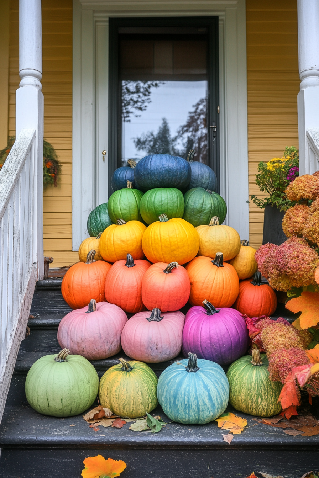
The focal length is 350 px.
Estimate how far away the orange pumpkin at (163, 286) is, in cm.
215.8
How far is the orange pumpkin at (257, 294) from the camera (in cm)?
230.7
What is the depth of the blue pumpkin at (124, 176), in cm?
308.4
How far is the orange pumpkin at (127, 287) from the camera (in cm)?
229.1
